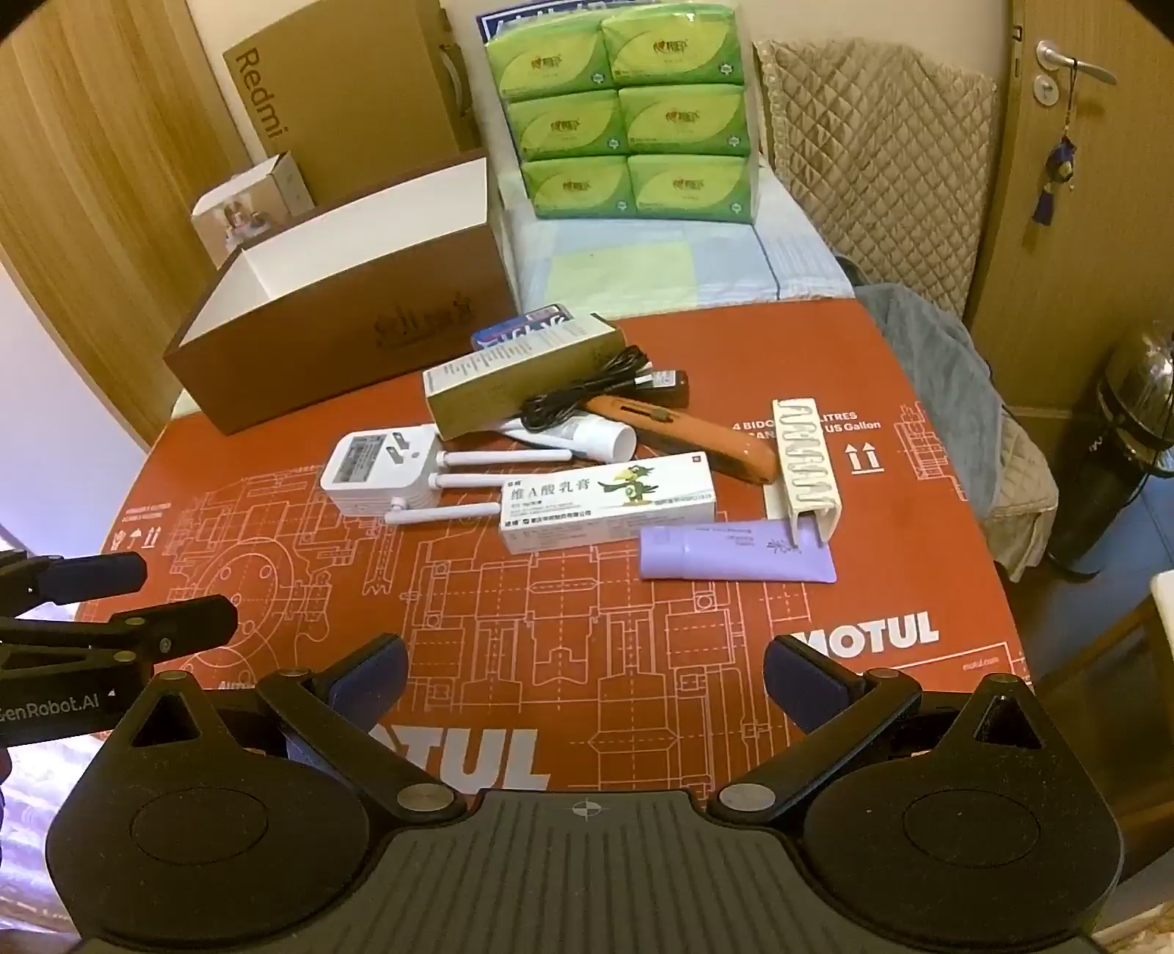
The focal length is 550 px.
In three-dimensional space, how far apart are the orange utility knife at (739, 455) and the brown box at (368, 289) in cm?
around 31.6 cm

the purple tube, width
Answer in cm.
around 3.2 cm

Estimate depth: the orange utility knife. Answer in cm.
around 31.4 cm

